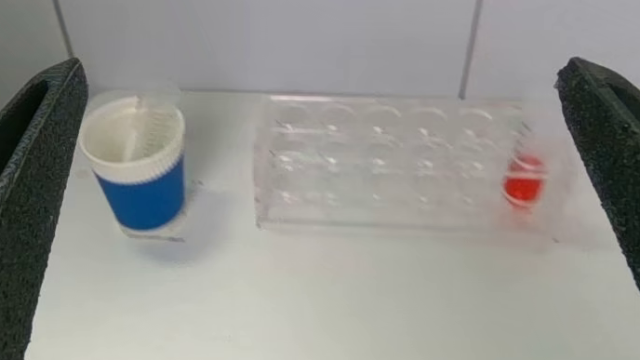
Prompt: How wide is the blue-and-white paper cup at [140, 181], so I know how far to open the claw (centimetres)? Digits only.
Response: 6.8

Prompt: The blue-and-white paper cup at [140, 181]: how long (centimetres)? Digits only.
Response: 11.0

